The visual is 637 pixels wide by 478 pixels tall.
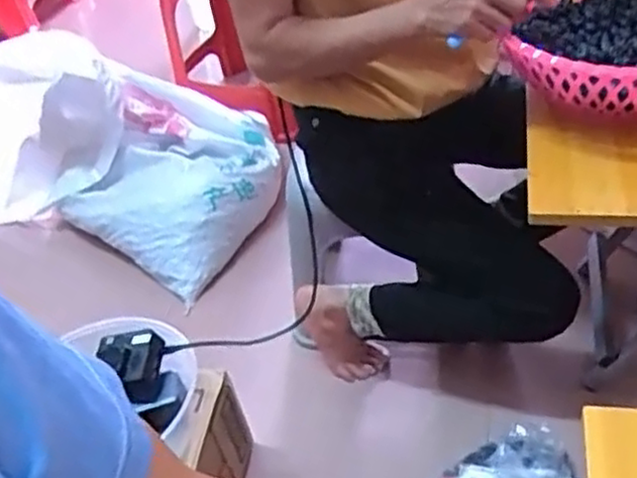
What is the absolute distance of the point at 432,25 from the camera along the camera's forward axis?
0.774 meters

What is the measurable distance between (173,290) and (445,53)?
0.763 meters

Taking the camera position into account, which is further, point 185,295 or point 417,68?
point 185,295

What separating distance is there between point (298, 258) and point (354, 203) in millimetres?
177

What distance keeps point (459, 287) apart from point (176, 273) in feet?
1.998

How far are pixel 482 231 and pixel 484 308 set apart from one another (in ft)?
0.369

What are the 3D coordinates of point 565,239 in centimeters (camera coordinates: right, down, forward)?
(46.1, 0.1, 131.0)

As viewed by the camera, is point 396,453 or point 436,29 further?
point 396,453

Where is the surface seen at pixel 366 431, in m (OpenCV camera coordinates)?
(0.083, 0.322, 1.220)

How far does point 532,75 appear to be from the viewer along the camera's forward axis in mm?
763

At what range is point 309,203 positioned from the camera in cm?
113.0

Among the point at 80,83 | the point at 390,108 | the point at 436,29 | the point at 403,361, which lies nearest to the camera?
the point at 436,29

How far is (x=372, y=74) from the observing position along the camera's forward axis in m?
0.909

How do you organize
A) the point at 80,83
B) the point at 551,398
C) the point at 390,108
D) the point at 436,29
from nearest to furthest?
1. the point at 436,29
2. the point at 390,108
3. the point at 551,398
4. the point at 80,83

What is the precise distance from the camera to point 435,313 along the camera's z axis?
3.519 feet

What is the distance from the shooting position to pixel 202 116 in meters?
1.558

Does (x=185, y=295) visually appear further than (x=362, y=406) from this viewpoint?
Yes

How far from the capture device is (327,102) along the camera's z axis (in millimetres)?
932

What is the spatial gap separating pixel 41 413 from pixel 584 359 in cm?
100.2

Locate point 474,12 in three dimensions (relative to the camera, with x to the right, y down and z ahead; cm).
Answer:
(16.3, -23.7, 74.1)

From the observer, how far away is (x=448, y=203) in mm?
1029

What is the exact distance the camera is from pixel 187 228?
4.736 feet

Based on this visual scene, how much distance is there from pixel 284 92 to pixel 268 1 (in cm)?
13.0
